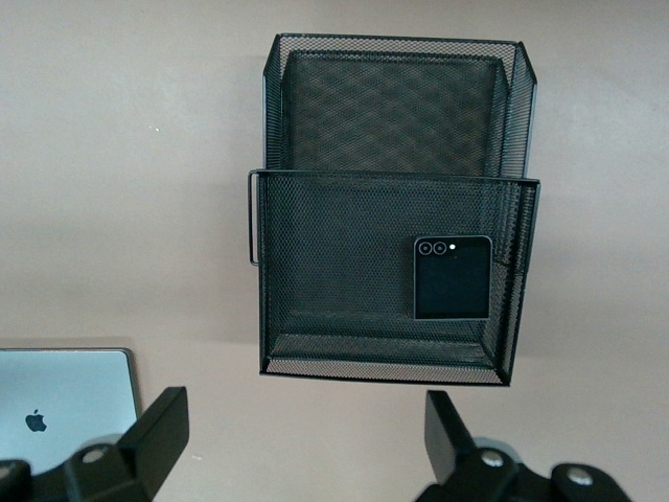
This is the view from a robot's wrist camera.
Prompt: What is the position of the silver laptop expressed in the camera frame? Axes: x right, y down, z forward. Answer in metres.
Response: (-0.390, 0.214, 0.582)

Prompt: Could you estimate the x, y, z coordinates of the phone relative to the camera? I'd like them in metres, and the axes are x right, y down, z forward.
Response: (0.107, 0.011, 0.376)

